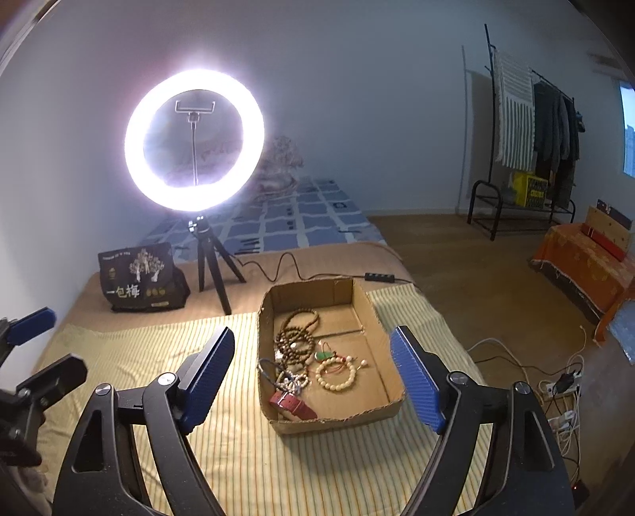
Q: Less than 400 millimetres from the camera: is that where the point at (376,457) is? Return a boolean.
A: True
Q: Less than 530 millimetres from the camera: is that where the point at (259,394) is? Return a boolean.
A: True
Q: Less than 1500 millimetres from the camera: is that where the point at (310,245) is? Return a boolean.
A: True
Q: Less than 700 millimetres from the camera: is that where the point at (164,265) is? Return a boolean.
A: True
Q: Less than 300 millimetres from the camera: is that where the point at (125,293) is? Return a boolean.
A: False
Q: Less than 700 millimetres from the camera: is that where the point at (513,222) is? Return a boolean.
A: False
